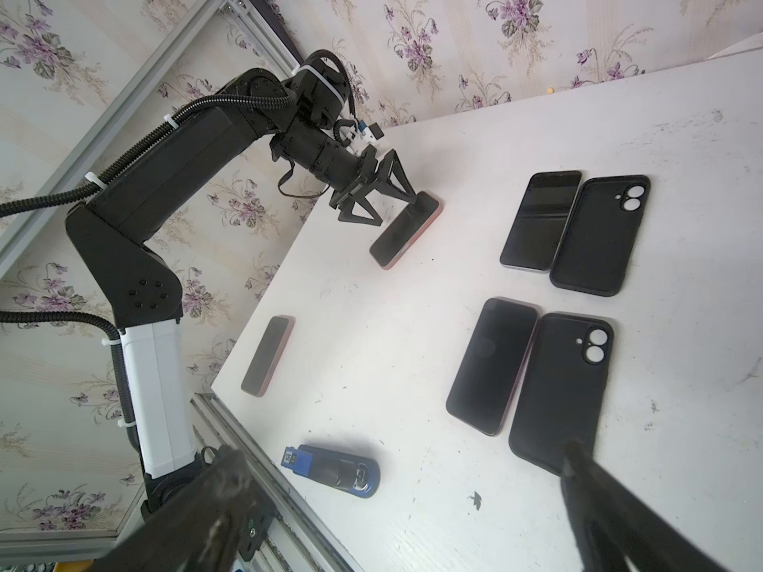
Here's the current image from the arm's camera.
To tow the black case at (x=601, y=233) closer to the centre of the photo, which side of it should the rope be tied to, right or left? left
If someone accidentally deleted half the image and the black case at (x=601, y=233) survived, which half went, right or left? left
